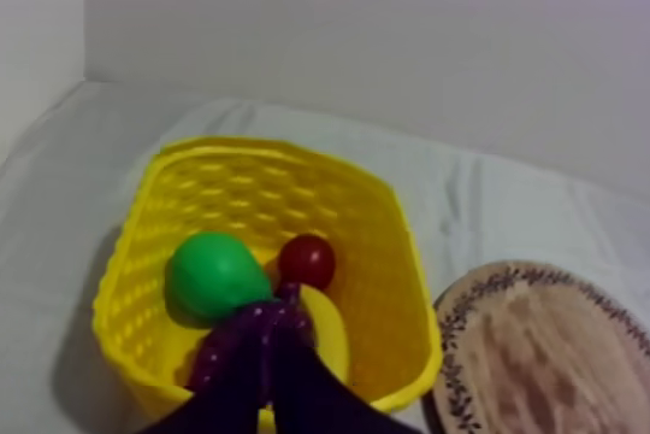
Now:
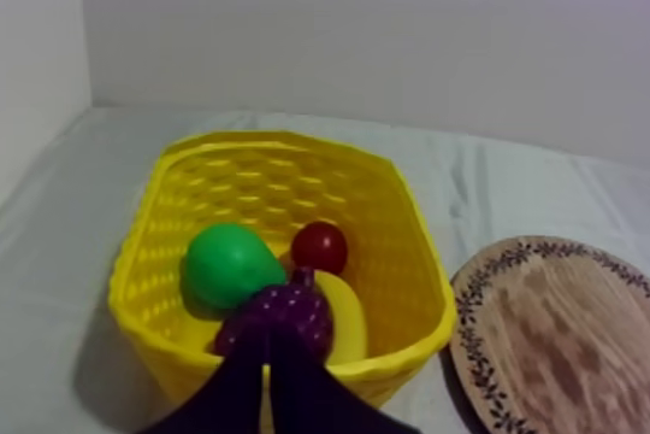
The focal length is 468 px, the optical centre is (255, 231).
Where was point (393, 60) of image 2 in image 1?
[396, 64]
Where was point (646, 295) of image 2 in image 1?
[628, 331]
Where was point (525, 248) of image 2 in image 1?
[513, 273]
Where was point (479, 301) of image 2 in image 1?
[462, 327]
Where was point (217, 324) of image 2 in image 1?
[199, 334]
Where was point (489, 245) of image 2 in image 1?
[477, 267]
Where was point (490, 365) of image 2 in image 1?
[467, 394]
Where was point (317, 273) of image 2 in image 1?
[303, 289]
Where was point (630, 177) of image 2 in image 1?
[622, 205]
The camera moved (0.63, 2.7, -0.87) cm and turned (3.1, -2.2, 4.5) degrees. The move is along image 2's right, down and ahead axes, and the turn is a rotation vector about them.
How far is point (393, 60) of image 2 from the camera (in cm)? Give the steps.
Same point in image 1: (396, 64)
Lens distortion: too large to triangulate
Depth by eye ≈ 61.4 cm
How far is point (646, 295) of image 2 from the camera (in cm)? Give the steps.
Same point in image 1: (628, 331)
Lens distortion: too large to triangulate
Depth by eye ≈ 36.4 cm
